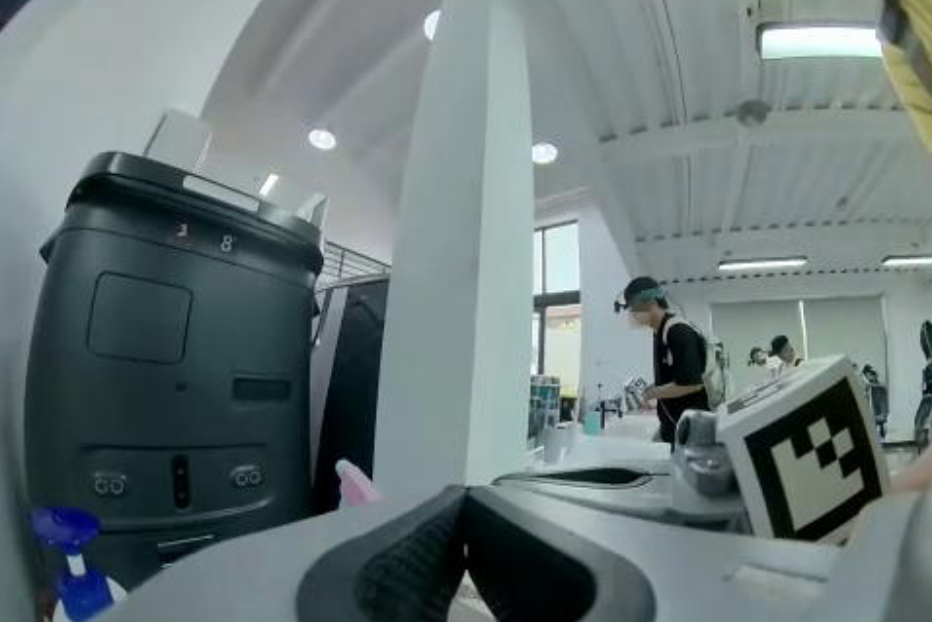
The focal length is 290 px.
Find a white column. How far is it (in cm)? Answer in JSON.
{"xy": [459, 244], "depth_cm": 48.9}
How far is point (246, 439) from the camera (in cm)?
44.8
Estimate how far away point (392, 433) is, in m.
0.545
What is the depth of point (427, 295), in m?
0.524
